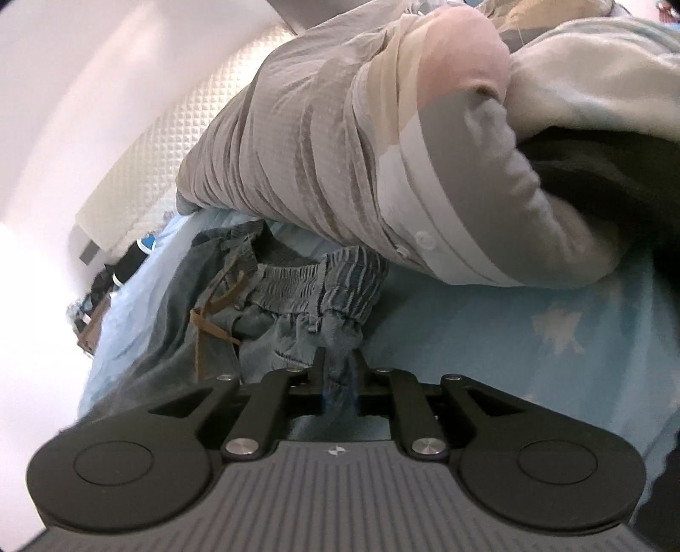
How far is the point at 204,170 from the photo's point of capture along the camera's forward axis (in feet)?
2.13

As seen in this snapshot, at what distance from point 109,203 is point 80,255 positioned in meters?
0.45

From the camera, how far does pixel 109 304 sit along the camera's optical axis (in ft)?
4.44

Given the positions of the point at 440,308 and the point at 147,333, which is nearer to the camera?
the point at 440,308

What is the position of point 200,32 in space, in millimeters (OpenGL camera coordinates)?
(-797, 1424, -1265)

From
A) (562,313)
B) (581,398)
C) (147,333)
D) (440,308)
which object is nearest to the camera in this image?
(581,398)

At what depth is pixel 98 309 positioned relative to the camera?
1.36 metres

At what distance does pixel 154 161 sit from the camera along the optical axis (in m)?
1.45

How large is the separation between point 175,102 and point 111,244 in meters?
0.90

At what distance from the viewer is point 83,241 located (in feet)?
4.97

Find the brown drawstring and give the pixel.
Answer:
(205, 325)

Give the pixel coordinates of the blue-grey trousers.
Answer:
[272,306]

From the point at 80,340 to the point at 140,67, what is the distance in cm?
159.6

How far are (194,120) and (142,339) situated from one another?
54.03 inches

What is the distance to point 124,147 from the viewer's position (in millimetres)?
1407

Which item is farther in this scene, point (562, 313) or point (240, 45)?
point (240, 45)

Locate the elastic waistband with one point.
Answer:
(314, 276)

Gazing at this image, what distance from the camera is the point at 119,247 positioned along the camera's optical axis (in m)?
1.56

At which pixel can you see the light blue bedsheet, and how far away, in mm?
[510,331], 167 mm

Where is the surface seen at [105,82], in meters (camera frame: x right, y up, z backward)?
(-1.356, 1.151, -1.176)

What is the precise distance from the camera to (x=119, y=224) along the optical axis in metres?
1.51
